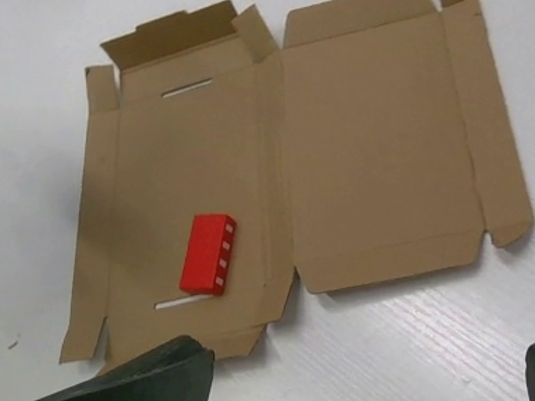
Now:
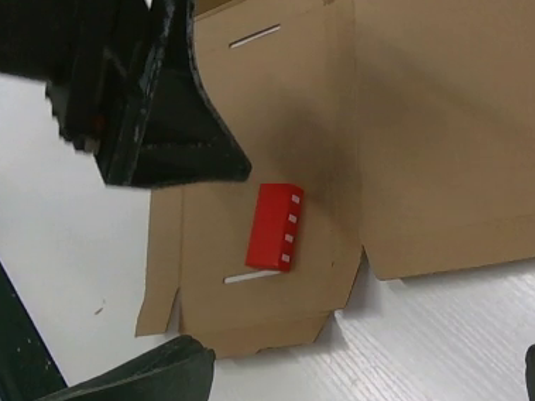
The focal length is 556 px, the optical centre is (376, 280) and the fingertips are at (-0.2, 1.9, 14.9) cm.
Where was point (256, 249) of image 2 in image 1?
[189, 273]
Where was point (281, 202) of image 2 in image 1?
[215, 231]
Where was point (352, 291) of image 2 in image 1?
[286, 307]
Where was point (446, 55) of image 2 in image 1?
[365, 109]
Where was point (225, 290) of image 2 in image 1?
[155, 315]
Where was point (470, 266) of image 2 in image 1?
[393, 277]
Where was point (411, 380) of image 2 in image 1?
[342, 385]
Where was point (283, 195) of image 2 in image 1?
[217, 224]
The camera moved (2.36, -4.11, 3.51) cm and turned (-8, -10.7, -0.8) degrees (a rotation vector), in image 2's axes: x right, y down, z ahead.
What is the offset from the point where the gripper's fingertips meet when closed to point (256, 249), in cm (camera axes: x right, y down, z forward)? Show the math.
In image 1: (189, 273)
Lens distortion: small
With the camera's turn undone = (189, 273) rotated by (8, 10.7, 0.8) degrees = (298, 195)
Parallax in y = 195 - 249 = -54 px
Pixels from centre = 195 - 280 = -85 px
Depth = (focal length * move down - pixels from centre * move ahead) / parallax = (556 * (-4.11) - (-85) * 3.51) / (-54) = (-2285.16 - (-298.35)) / (-54) = -1986.81 / (-54) = 36.8 cm
Right of the camera = (x - centre x) * depth / focal length = (256 - 376) * 36.8 / 556 = -7.9 cm
Down from the camera = (y - centre y) * depth / focal length = (249 - 280) * 36.8 / 556 = -2.1 cm
From the fingertips = (right, down, depth) - fingertips = (-7.9, -2.1, 36.8) - (-0.2, 1.9, 14.9) = (-7.7, -4.0, 21.9) cm
If I closed now, would that point be between the fingertips? no
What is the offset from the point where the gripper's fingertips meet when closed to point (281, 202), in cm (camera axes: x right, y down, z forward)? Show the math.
In image 1: (215, 231)
Lens distortion: small
With the camera's turn undone = (215, 231) rotated by (8, 10.7, 0.8) degrees = (322, 153)
Parallax in y = 153 - 202 = -49 px
Pixels from centre = 153 - 280 = -127 px
Depth = (focal length * move down - pixels from centre * move ahead) / parallax = (556 * (-4.11) - (-127) * 3.51) / (-49) = (-2285.16 - (-445.77)) / (-49) = -1839.39 / (-49) = 37.5 cm
Right of the camera = (x - centre x) * depth / focal length = (281 - 376) * 37.5 / 556 = -6.4 cm
Down from the camera = (y - centre y) * depth / focal length = (202 - 280) * 37.5 / 556 = -5.3 cm
From the fingertips = (right, down, depth) - fingertips = (-6.4, -5.3, 37.5) - (-0.2, 1.9, 14.9) = (-6.2, -7.2, 22.6) cm
If I closed now, would that point be between the fingertips? no
